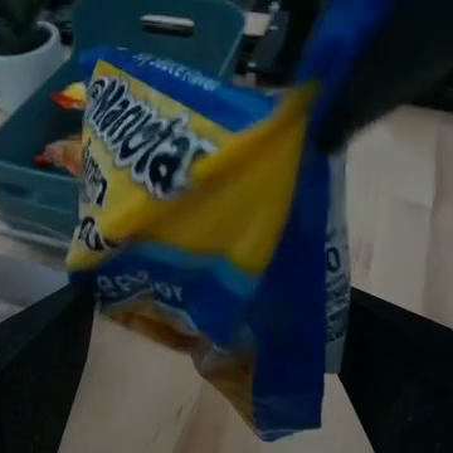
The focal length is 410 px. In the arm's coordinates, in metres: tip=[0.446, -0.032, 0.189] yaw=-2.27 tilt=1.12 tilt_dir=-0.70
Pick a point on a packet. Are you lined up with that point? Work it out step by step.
Packet: at (198, 239)
Spot straight below the gripper: (212, 301)
Offset right in the image ~ -0.006 m
Offset up in the image ~ -0.012 m (as if seen from straight overhead; perspective puts the point's pixel above the landing spot)
Image right, in the arm's axes = (cos(yaw), sin(yaw)) = (cos(-2.27), sin(-2.27)) = (-0.644, -0.765)
Image up, in the arm's axes = (-sin(yaw), cos(yaw)) = (0.765, -0.644)
Move = offset right * image right + offset up * image up = -0.006 * (-0.644, -0.765) + (-0.012) * (0.765, -0.644) = (-0.005, 0.012) m
New position = tip + move = (0.446, -0.032) + (-0.005, 0.012) = (0.441, -0.020) m
Distance to move = sqrt((-0.005)**2 + 0.012**2) = 0.013 m
Lined up (within 0.02 m)? 0.013 < 0.02, so yes
